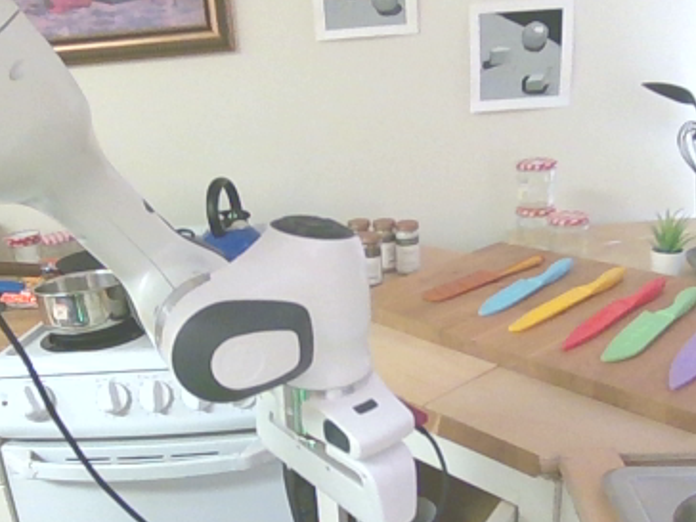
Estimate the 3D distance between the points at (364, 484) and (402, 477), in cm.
3.4
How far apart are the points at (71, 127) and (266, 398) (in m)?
0.342
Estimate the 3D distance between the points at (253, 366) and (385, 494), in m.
0.157
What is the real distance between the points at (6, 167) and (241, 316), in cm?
18.7
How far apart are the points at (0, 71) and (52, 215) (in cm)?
16.1
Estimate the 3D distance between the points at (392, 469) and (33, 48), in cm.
39.9
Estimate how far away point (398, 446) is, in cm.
62.8
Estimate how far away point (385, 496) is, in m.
0.618
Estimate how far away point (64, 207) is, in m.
0.566
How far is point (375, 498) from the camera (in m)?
0.620
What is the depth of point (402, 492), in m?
0.629
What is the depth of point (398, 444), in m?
0.629
